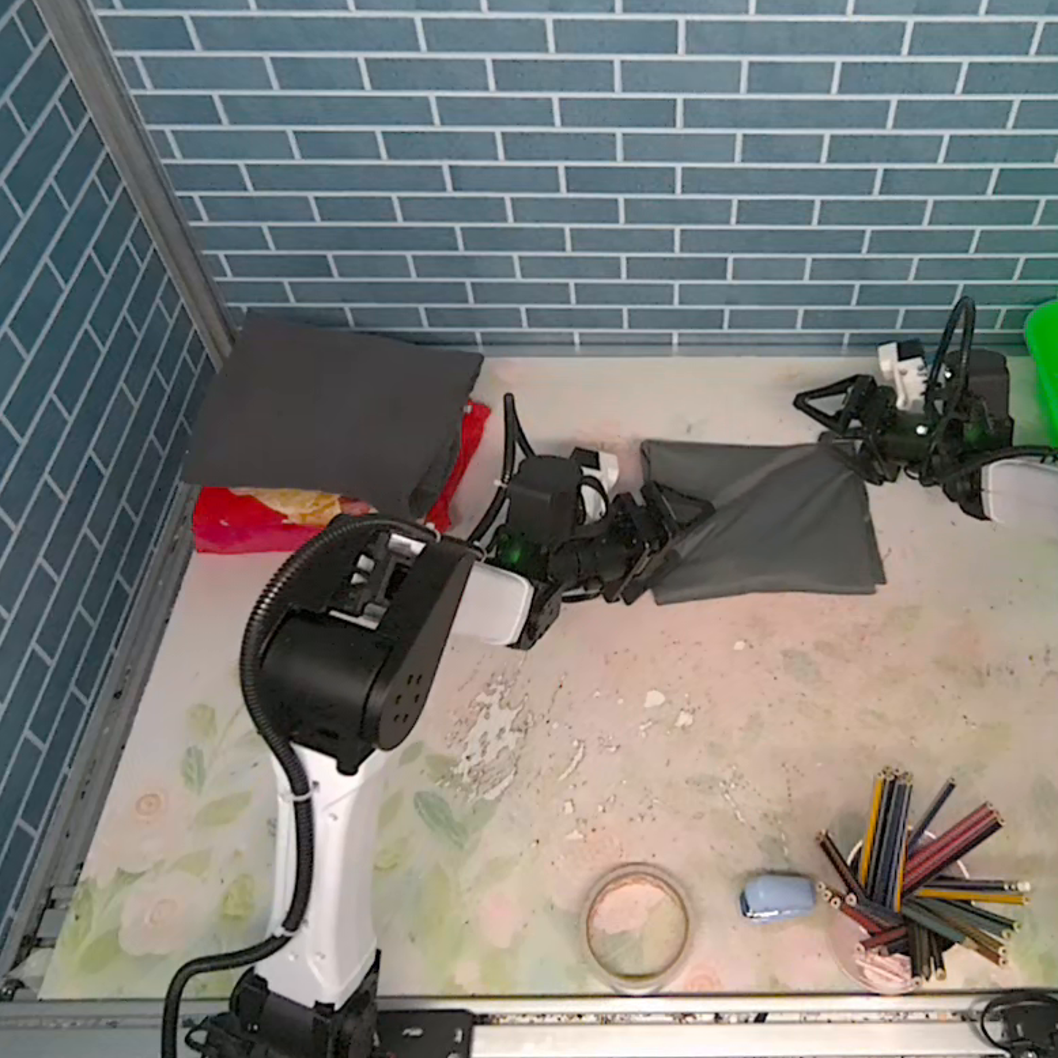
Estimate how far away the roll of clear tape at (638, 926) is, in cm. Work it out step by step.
Edges: (582, 926), (694, 926)
True size: about 9.1 cm
Apparent size = 694 - 582 = 112 px
Focal length: about 1000 px
Depth = focal length * true size / apparent size = 1000 * 9.1 / 112 = 81.2 cm
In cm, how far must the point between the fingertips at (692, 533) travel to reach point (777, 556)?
9.2
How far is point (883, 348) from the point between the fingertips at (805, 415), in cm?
11.1
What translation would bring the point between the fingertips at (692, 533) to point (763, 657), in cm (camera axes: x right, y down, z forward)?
6.8, 11.8, -3.4
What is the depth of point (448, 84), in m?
0.996
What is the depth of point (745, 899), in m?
0.806
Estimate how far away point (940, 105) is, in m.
1.012
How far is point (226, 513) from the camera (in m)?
1.000
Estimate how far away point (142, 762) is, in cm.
90.9
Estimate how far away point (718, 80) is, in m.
0.990
